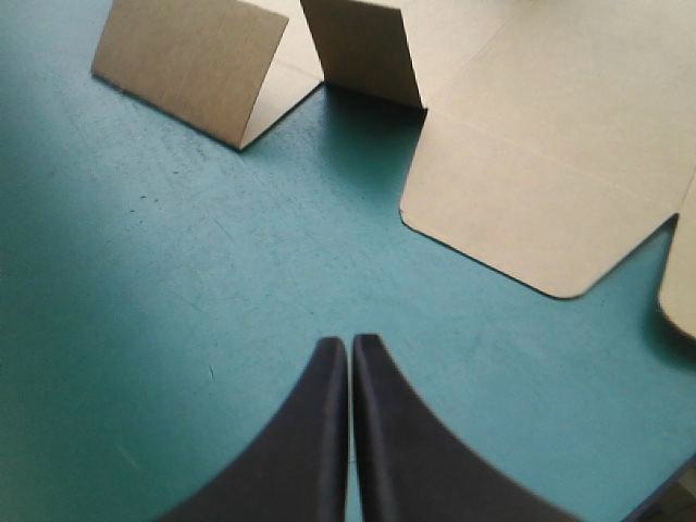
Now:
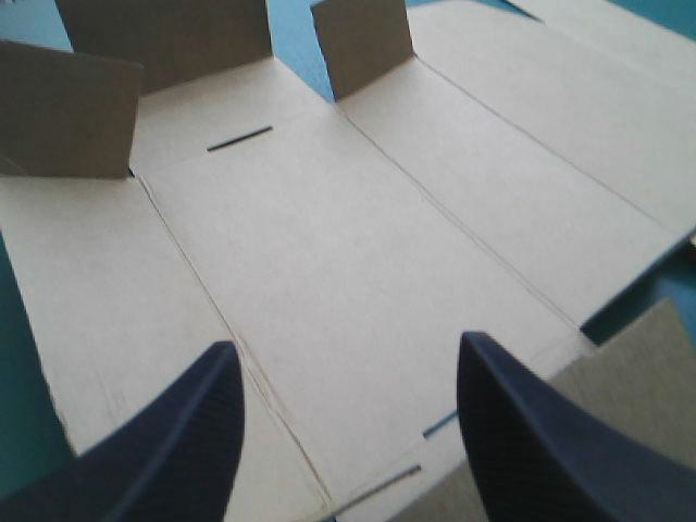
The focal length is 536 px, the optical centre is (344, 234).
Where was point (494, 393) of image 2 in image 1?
on the gripper
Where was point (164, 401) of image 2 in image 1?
on the gripper
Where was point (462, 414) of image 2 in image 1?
on the gripper
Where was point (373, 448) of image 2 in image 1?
hidden
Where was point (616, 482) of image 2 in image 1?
on the gripper
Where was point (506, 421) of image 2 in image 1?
on the gripper
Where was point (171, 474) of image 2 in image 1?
on the gripper
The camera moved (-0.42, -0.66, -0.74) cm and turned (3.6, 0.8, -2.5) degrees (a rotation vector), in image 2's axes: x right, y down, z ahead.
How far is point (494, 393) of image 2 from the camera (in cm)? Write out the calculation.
Same point in image 1: it moves with the camera, so can't triangulate
Depth ≈ 9.4 cm
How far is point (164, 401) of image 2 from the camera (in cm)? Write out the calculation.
Same point in image 1: it moves with the camera, so can't triangulate
Depth ≈ 9.0 cm
